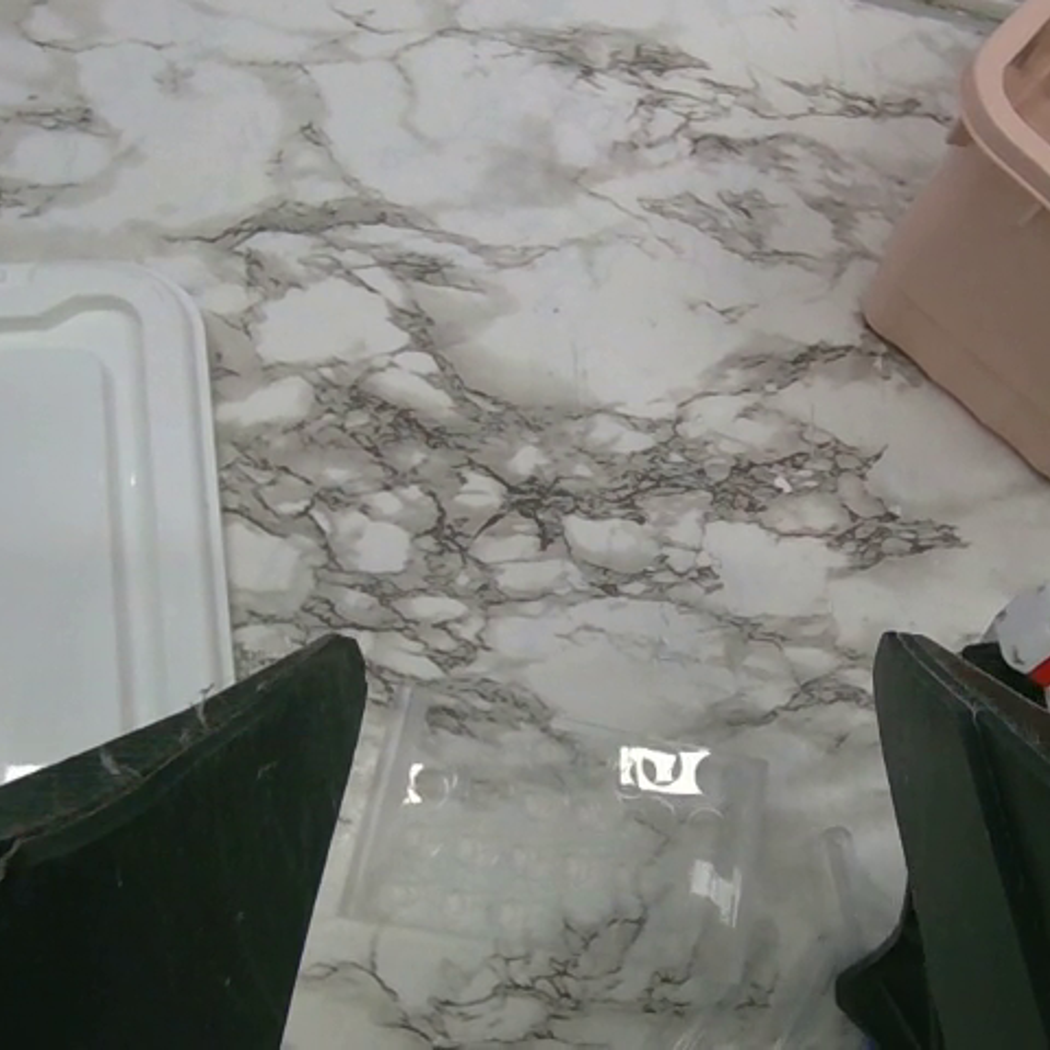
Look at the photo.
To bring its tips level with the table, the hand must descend two hundred sixteen millimetres.
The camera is three hundred sixty millimetres above the table.
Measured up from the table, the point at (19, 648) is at sixteen millimetres.
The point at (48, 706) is sixteen millimetres above the table.
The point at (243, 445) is zero millimetres above the table.
